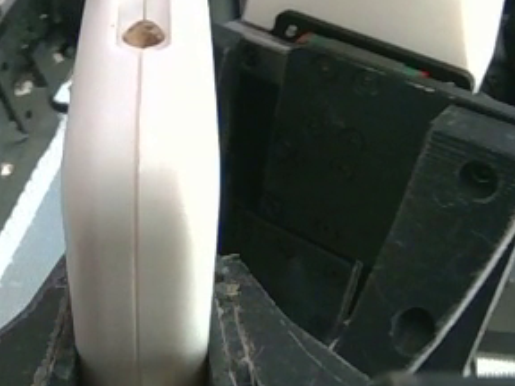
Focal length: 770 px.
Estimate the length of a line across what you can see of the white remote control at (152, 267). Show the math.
Real span ≈ 1.6 cm
Edges: (68, 267), (213, 267)
Span in pixels = 213 - 68 = 145 px
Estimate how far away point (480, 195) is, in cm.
15.1
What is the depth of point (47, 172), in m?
0.547
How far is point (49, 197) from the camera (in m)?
0.553
